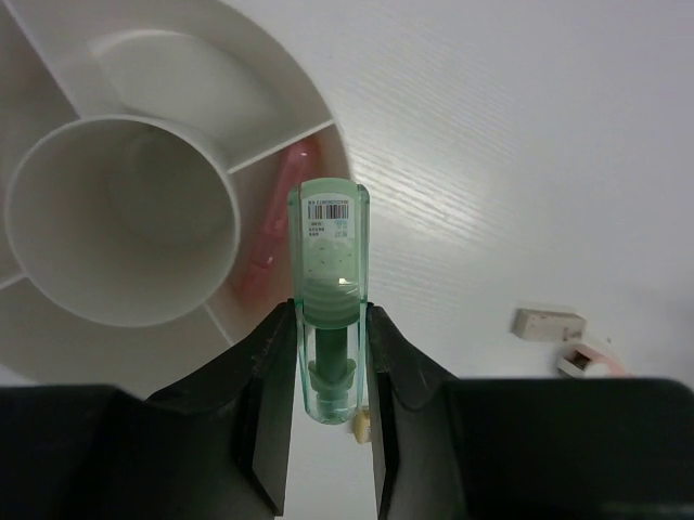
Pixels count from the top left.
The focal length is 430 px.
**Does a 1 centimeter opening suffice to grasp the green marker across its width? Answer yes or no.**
No

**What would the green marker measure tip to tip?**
Approximately 8.1 centimeters

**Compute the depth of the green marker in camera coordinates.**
Approximately 13.1 centimeters

